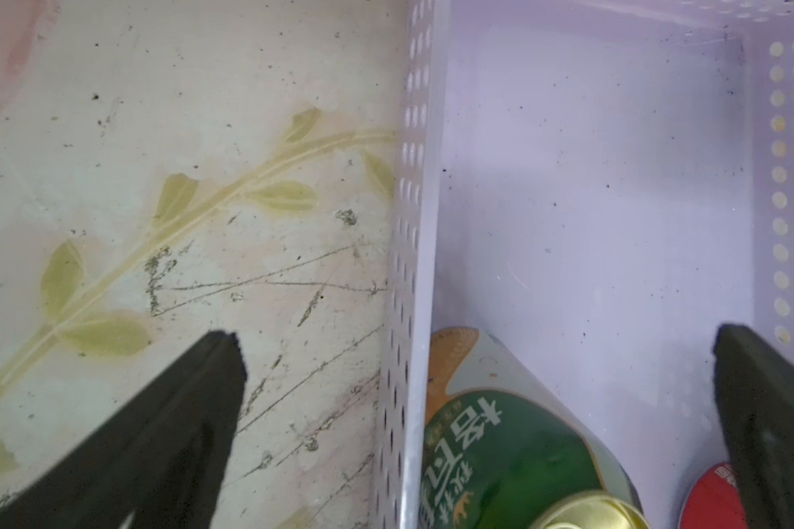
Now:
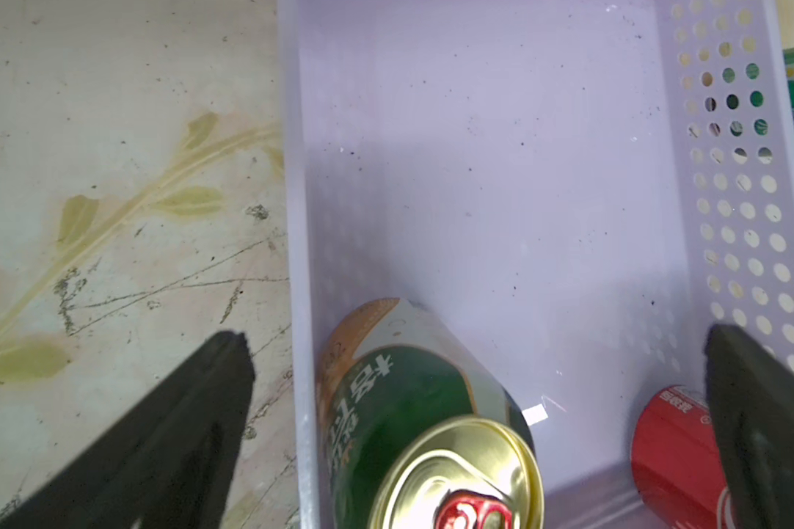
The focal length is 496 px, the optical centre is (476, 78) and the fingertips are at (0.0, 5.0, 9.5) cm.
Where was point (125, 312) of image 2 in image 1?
[208, 301]
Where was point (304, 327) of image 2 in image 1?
[424, 355]
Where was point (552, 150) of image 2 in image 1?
[636, 197]
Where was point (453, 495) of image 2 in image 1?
out of view
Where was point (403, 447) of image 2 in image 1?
[532, 517]
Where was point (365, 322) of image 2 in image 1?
[451, 353]
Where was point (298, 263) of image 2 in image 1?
[423, 281]
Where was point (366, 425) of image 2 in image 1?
[482, 479]
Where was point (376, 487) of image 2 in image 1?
out of view
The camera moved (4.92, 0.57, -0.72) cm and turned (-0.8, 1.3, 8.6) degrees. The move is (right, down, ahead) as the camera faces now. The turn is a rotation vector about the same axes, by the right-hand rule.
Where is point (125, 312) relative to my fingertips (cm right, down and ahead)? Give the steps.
In image 1: (208, 301)
Lens distortion: small
Corrected for the turn = (208, 301) rotated by (0.8, -1.3, -8.6) degrees = (231, 334)
Parallax in x = 231 - 125 = 106 px
Pixels from centre = 231 - 476 = -245 px
Depth = (focal length · move right - pixels from centre · move ahead) / parallax = (496 · 4.92 - (-245) · (-0.72)) / 106 = (2440.32 - 176.4) / 106 = 2263.92 / 106 = 21.4 cm
Right of the camera ≈ -15.2 cm
Down from the camera ≈ 9.5 cm
Offset = (right, down, depth) - fingertips = (-15.2, 9.5, 21.4) - (0.0, 5.0, 9.5) = (-15.2, 4.5, 11.9) cm
Would the fingertips close on that exact spot? no
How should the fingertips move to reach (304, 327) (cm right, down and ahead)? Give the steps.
In image 1: (424, 355)
Lens distortion: small
Corrected for the turn = (424, 355) rotated by (0.8, -1.3, -8.6) degrees = (454, 352)
Parallax in x = 454 - 304 = 150 px
Pixels from centre = 454 - 476 = -22 px
Depth = (focal length · move right - pixels from centre · move ahead) / parallax = (496 · 4.92 - (-22) · (-0.72)) / 150 = (2440.32 - 15.84) / 150 = 2424.48 / 150 = 16.2 cm
Right of the camera ≈ -5.6 cm
Down from the camera ≈ 7.6 cm
Offset = (right, down, depth) - fingertips = (-5.6, 7.6, 16.2) - (0.0, 5.0, 9.5) = (-5.6, 2.6, 6.7) cm
Would the fingertips close on that exact spot? no
